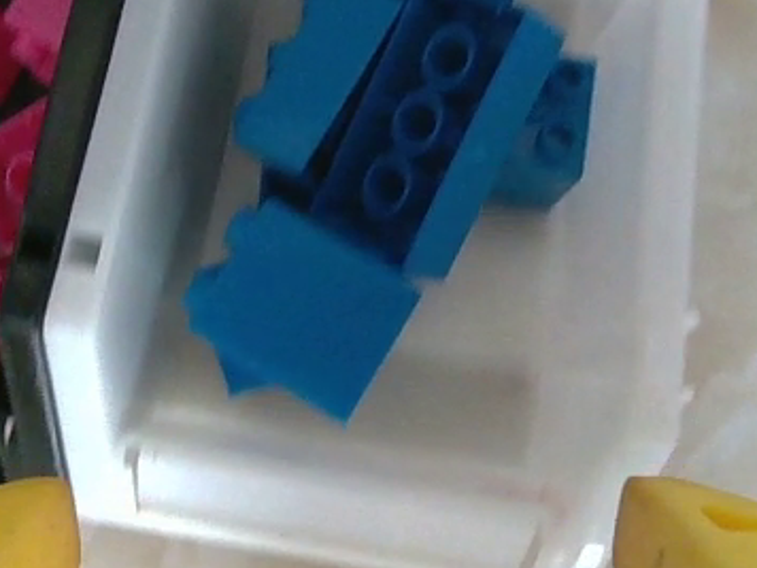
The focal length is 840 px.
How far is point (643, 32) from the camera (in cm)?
18.2
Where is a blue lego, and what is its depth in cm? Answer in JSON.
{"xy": [307, 313], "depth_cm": 17.1}
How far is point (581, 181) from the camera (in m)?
0.215
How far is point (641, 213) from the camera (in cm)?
16.4
